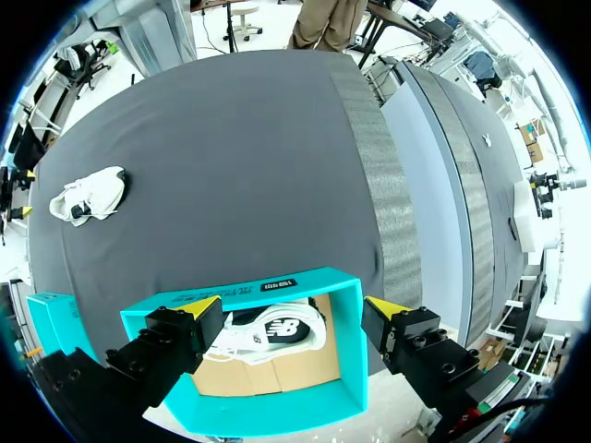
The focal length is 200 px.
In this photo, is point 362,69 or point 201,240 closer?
point 201,240

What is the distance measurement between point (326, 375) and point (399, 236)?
0.37 metres

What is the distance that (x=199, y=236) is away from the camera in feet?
1.16

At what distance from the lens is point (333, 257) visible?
0.39m

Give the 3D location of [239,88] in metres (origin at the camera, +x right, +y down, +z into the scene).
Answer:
(-0.138, -0.353, 0.393)

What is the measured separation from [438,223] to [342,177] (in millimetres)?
546

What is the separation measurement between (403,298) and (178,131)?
67.5 cm

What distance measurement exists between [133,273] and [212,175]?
0.29m

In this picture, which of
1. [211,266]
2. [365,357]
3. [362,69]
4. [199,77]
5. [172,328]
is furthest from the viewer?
[362,69]

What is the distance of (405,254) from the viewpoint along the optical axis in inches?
16.36

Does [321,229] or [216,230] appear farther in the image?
[321,229]

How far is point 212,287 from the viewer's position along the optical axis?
34.2 cm

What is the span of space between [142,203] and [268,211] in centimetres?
29.0

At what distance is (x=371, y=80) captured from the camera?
1.28 m

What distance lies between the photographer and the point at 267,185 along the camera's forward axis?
380mm

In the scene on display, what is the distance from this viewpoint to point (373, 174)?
419 millimetres

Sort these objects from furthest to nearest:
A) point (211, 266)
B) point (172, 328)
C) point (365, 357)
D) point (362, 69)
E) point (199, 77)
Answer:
point (362, 69), point (199, 77), point (211, 266), point (365, 357), point (172, 328)

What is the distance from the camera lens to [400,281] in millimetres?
408

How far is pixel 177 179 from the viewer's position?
0.35 m

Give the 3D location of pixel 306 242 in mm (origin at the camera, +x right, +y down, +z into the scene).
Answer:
(24, 31, 381)

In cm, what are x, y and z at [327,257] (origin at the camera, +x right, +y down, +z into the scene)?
(6.7, 6.4, 38.5)

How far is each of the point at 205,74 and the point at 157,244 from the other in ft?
1.55
